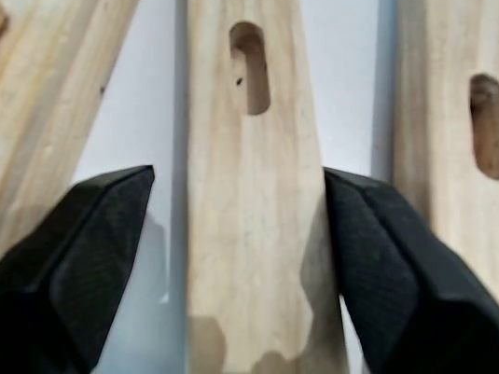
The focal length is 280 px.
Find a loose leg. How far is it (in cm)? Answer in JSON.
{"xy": [245, 300], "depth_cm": 7.6}
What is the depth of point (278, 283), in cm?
7.7
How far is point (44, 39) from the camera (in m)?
0.094
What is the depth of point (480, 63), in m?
0.100
